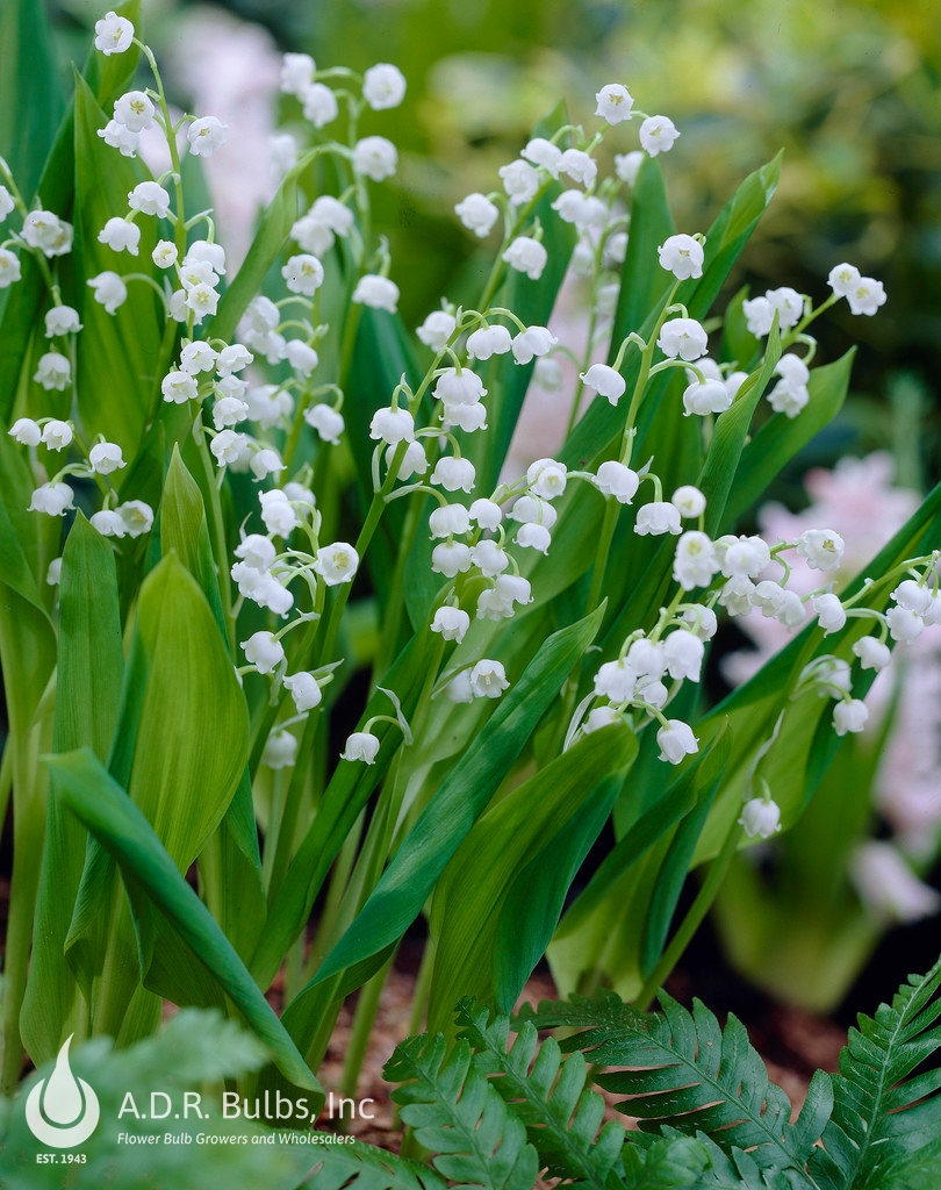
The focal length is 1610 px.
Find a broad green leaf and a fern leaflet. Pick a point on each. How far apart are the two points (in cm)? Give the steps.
Broad green leaf: pixel (72, 732), depth ≈ 32.1 cm
Fern leaflet: pixel (702, 1081), depth ≈ 31.8 cm
Difference across the image ≈ 14.2 cm
Depth difference = 32.1 - 31.8 = 0.3 cm
Total distance = sqrt(difference across the image^2 + depth difference^2) = sqrt(14.2^2 + 0.3^2) = 14.2 cm
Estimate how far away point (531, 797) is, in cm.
30.8
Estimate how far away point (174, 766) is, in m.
0.303
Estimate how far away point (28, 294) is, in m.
0.350
